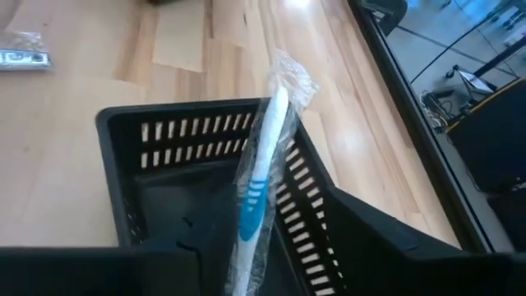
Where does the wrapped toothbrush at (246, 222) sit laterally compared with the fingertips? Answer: Left: 1.8cm
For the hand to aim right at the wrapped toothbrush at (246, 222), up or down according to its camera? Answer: Down
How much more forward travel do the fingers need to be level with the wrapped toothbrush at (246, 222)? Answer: 2.2cm
